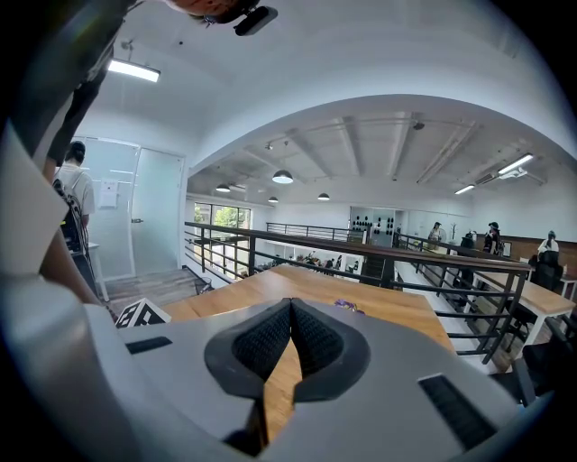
### Estimate how far from the lens the black railing at <361, 248> is. Answer in m. Just the number.
0.89

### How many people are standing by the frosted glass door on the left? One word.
One

### what is distance of the surface at <263, 339> to the camera
Answer in m. Just the number.
0.07

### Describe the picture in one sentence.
A gripper with black fingers points over a wooden table on an upper level with dark railings, in a bright white-walled space with several people in the background.

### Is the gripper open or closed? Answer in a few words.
Closed or nearly closed at the tips.

### Not the pixel distance, the real one: how far is the surface at <204, 277> from the black railing at <361, 248>? Answer in m. Just the number.
2.40

### checking depth order, the surface at <188, 315> or the surface at <412, 207> nearer the camera?
surface at <188, 315>

